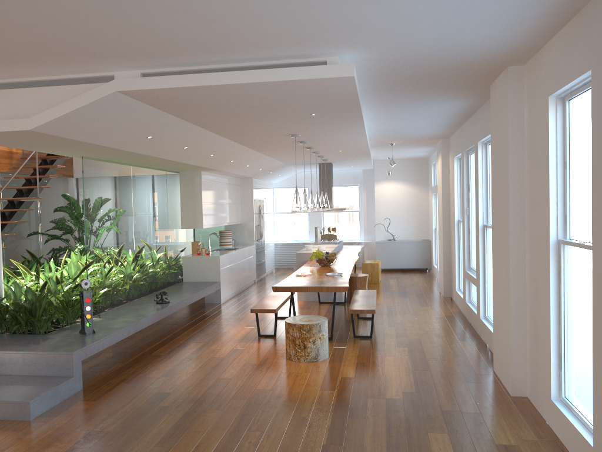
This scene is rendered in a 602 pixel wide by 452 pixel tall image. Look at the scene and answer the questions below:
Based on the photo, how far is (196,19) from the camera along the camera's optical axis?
9.86 feet

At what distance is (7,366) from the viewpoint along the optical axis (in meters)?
4.75

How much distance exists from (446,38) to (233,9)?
1473mm

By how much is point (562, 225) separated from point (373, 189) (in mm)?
9833

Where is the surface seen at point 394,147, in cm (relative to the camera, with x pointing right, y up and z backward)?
(179, 151, -1002)

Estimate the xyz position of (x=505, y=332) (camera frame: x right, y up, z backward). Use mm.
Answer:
(1764, -916, -4503)

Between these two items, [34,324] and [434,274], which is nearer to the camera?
[34,324]

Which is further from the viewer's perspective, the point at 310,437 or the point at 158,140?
the point at 158,140

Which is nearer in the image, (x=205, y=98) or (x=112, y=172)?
(x=205, y=98)

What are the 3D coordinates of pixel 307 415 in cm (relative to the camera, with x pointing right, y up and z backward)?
(5, -147, -403)

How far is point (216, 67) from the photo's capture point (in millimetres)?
3959

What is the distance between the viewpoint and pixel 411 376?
16.0 ft

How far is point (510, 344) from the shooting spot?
432cm

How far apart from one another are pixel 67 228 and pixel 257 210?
13.7ft

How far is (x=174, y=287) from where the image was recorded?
8.38m

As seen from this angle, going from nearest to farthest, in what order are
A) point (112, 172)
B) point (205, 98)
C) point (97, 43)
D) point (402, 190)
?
point (97, 43) < point (205, 98) < point (112, 172) < point (402, 190)

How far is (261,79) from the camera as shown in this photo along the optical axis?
378cm

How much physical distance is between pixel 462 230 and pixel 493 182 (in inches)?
112

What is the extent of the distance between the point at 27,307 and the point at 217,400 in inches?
95.5

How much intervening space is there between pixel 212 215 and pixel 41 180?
111 inches

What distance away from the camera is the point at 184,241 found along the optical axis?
9.14 m

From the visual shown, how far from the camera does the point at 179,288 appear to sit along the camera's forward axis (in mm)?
8307

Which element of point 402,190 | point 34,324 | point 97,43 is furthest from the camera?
point 402,190
